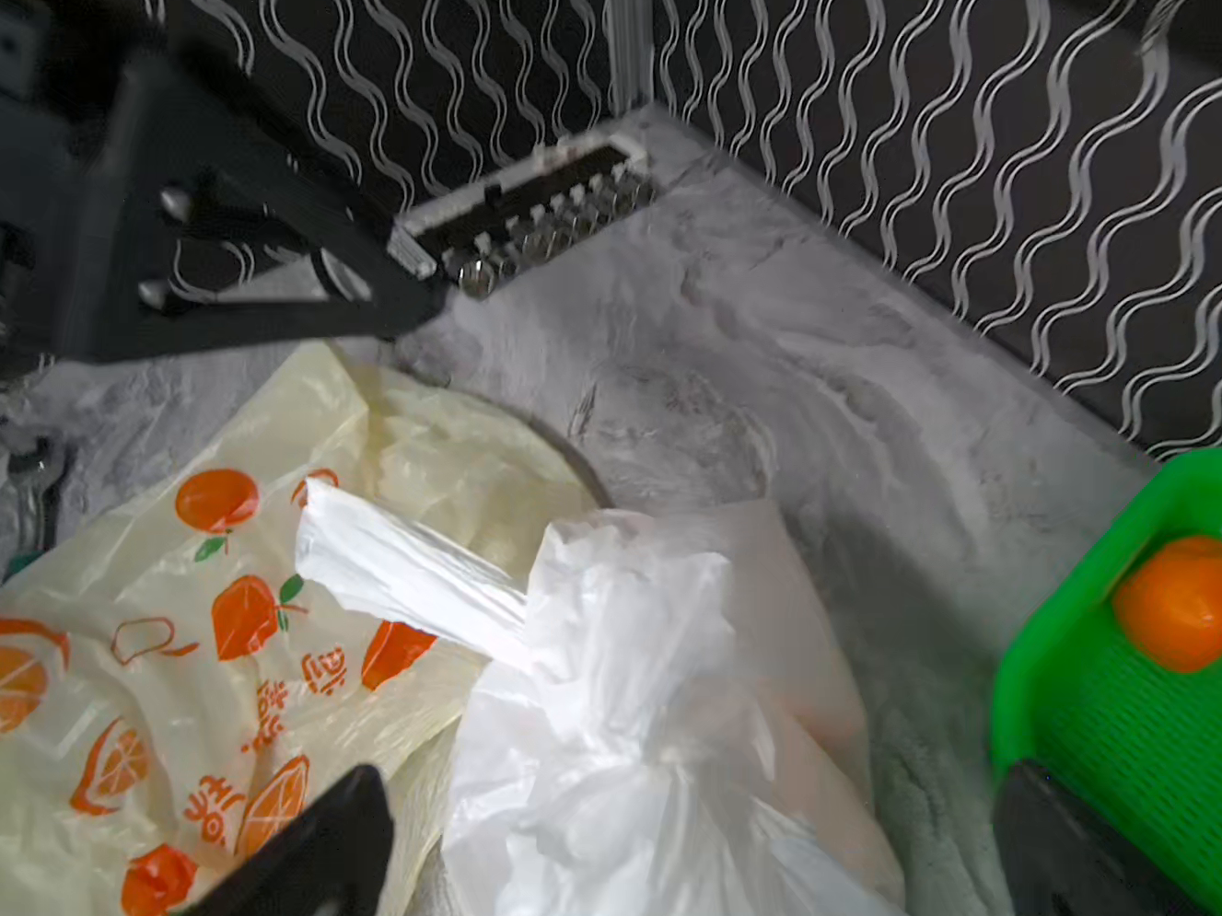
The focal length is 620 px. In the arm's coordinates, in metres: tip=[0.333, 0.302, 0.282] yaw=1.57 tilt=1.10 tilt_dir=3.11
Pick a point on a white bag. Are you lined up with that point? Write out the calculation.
White bag: pixel (658, 771)
Where the gripper would land if it went straight down: (680, 864)
Error right in the picture ≈ -0.007 m
Error up in the picture ≈ 0.022 m
Picture right, in the arm's axes = (cos(yaw), sin(yaw)) = (cos(1.57), sin(1.57)) = (0.001, 1.000)
Picture up, in the arm's axes = (-sin(yaw), cos(yaw)) = (-1.000, 0.001)
Move = error right × picture right + error up × picture up = -0.007 × (0.001, 1.000) + 0.022 × (-1.000, 0.001) = (-0.022, -0.007) m
Target = tip + move = (0.333, 0.302) + (-0.022, -0.007) = (0.311, 0.295) m
Length of the move = √((-0.022)² + (-0.007)²) = 0.023 m
Lined up (within 0.02 m)? 0.023 ≥ 0.02, so no
